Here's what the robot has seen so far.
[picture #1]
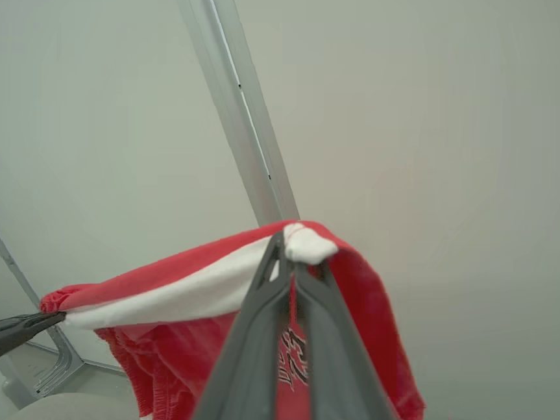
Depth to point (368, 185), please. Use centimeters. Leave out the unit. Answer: 41.0
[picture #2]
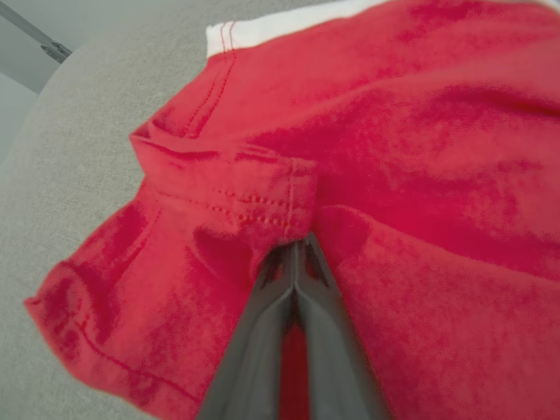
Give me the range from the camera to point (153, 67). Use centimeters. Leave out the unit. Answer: 27.1
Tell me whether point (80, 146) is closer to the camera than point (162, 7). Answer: yes
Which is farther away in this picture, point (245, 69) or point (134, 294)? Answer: point (245, 69)
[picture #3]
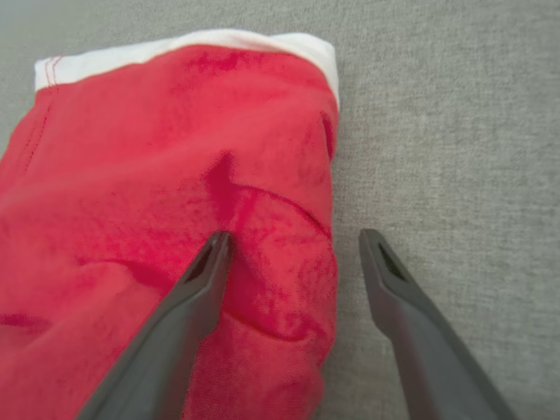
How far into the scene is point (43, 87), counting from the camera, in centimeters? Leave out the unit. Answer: 15.4
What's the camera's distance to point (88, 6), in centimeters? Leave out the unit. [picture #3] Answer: 25.6
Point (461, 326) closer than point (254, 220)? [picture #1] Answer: yes
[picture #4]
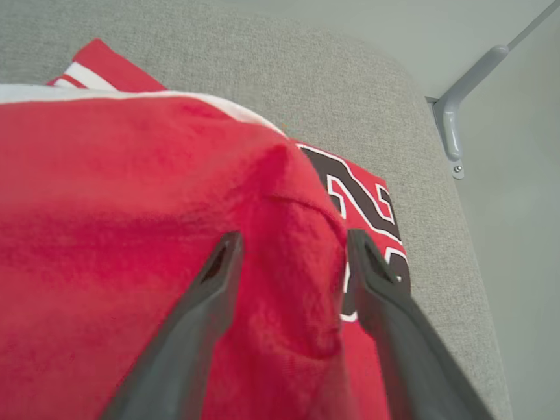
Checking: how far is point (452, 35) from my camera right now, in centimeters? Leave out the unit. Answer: 58.3
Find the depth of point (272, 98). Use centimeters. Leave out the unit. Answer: 23.4
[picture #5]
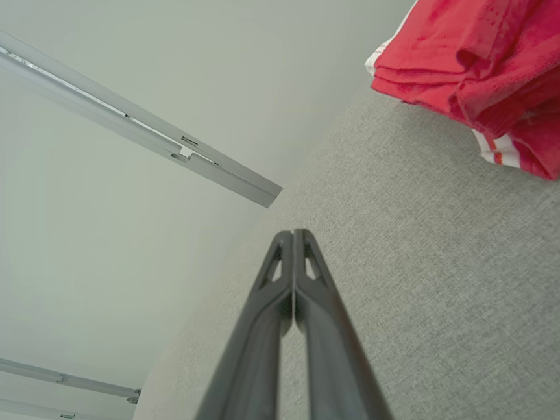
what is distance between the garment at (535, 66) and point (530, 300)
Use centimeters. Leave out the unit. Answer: 9.6
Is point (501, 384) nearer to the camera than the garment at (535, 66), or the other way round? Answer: garment at (535, 66)
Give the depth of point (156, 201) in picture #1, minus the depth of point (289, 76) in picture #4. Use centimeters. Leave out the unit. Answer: 35.4
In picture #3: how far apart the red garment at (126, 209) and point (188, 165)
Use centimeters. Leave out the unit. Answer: 3.0
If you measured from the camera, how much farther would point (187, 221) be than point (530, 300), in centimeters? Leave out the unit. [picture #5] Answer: 70.2
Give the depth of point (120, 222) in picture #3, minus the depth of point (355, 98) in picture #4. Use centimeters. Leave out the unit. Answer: -15.5
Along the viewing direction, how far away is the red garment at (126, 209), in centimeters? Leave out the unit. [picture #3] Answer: 11.3
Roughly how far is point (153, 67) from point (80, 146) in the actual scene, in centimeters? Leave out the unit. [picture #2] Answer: 9.5
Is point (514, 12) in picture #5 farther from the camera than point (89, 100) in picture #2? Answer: no
